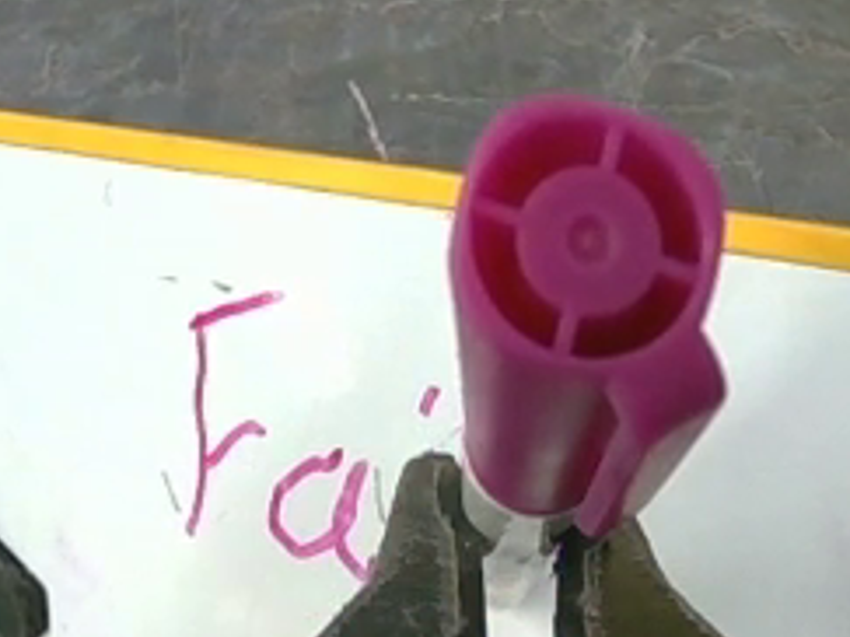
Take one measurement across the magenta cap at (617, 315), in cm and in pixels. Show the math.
True span ≈ 1.1 cm
Edges: (461, 318), (705, 314)
Span in pixels = √((705 − 461)² + (318 − 314)²) = 244 px
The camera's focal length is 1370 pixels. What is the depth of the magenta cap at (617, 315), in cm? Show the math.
Depth = focal length × true span / span in pixels = 1370 × 1.1 / 244 = 6.2 cm
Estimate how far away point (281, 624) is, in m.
0.242
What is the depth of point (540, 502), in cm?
9.2
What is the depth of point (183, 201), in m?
0.236
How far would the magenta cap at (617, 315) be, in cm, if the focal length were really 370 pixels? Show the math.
Depth = focal length × true span / span in pixels = 370 × 1.1 / 244 = 1.7 cm
